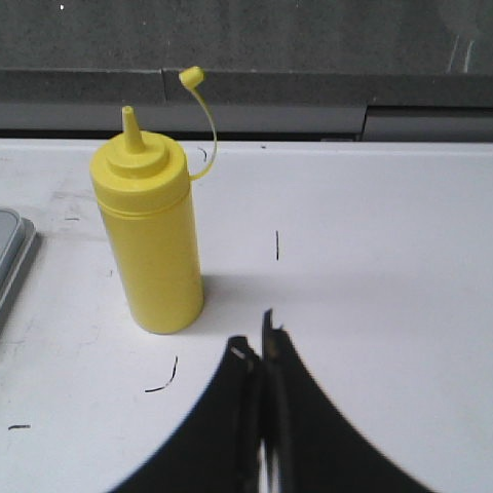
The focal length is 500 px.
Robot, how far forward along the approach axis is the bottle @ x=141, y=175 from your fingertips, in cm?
19.9
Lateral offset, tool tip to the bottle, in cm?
left by 7.0
